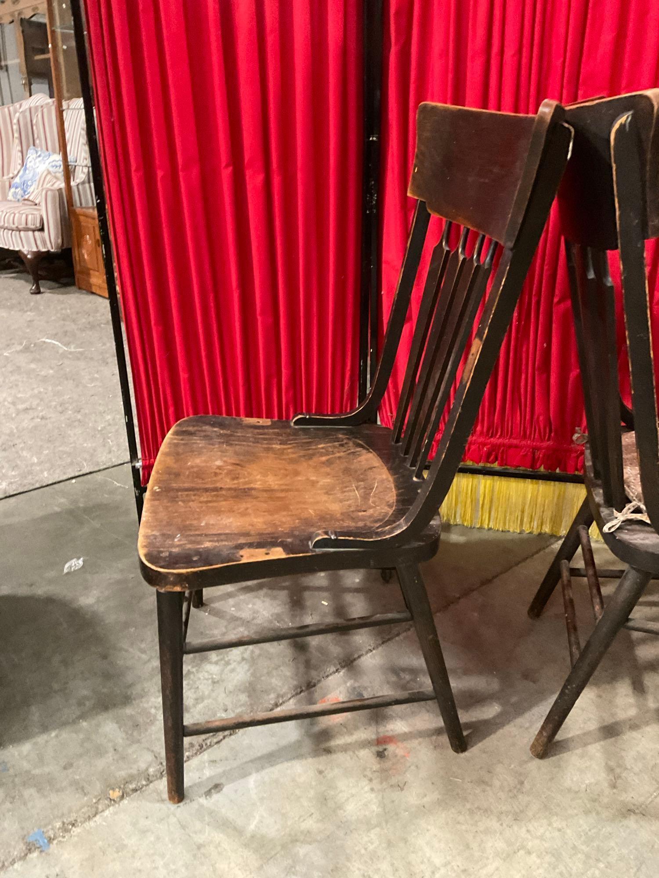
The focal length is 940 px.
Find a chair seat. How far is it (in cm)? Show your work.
Pixel: (265, 498)
Opposite edges: (141, 519), (410, 471)
Size in pixels = √((410 - 141)² + (519 - 471)²) = 273 px
Physical size ≈ 39.3 cm
Distance = focal length · physical size / size in pixels = 940 · 39.3 / 273 = 135.3 cm
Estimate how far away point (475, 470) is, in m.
1.858
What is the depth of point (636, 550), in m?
1.230
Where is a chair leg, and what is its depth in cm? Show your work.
Pixel: (172, 686)
Opposite edges: (168, 591), (175, 802)
Size in pixels = √((175 - 168)² + (802 - 591)²) = 211 px
Physical size ≈ 28.4 cm
Distance = focal length · physical size / size in pixels = 940 · 28.4 / 211 = 126.5 cm
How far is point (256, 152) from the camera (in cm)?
162.4
